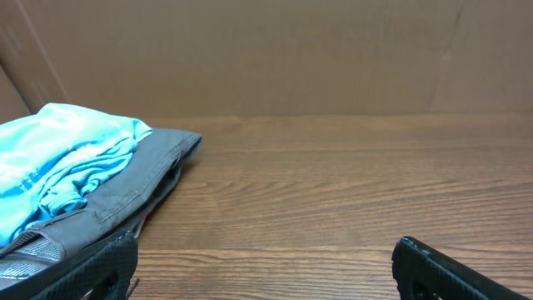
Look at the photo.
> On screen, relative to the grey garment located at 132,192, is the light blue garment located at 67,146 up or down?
Up.
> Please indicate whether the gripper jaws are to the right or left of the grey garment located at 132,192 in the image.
Right.
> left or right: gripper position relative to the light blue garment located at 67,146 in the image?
Right.
